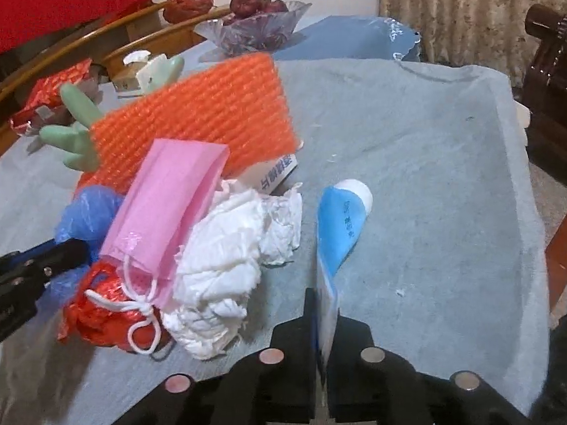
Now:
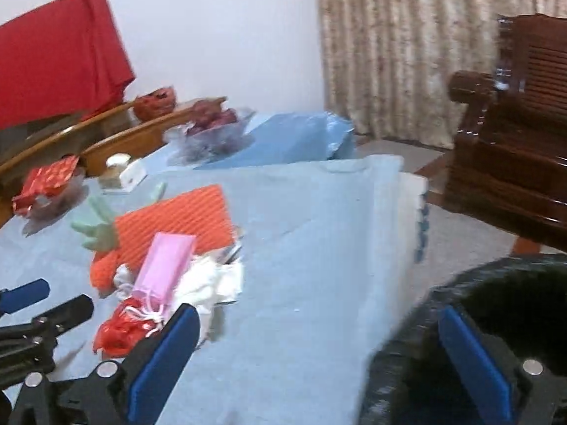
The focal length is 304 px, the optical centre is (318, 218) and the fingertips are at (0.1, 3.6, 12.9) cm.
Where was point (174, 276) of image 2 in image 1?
[180, 223]
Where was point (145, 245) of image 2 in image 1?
[138, 162]
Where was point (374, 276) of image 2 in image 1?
[532, 251]
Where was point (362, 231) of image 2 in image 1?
[493, 164]
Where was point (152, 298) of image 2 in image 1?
[134, 270]
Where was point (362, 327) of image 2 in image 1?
[523, 343]
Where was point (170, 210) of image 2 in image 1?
[181, 99]
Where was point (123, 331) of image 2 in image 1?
[95, 319]
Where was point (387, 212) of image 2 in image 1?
[518, 144]
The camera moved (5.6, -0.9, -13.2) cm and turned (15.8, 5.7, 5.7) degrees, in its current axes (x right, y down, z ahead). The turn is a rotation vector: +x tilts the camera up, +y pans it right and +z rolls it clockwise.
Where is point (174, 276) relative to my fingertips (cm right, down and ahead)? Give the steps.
Match in image 1: (180, 223)
Lens distortion: too large to triangulate
Depth ≈ 24.6 cm
Right of the camera ≈ -12.9 cm
Down from the camera ≈ 5.2 cm
Offset = (right, down, depth) − fingertips = (-12.9, 5.2, 24.6) − (0.1, 3.6, 12.9) = (-13.0, 1.6, 11.7) cm
Would the fingertips close on that exact spot? no
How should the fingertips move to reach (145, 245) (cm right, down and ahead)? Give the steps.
Match in image 1: (138, 162)
Lens distortion: too large to triangulate
Depth ≈ 28.2 cm
Right of the camera ≈ -18.3 cm
Down from the camera ≈ 2.9 cm
Offset = (right, down, depth) − fingertips = (-18.3, 2.9, 28.2) − (0.1, 3.6, 12.9) = (-18.4, -0.7, 15.3) cm
Would the fingertips close on that exact spot? no
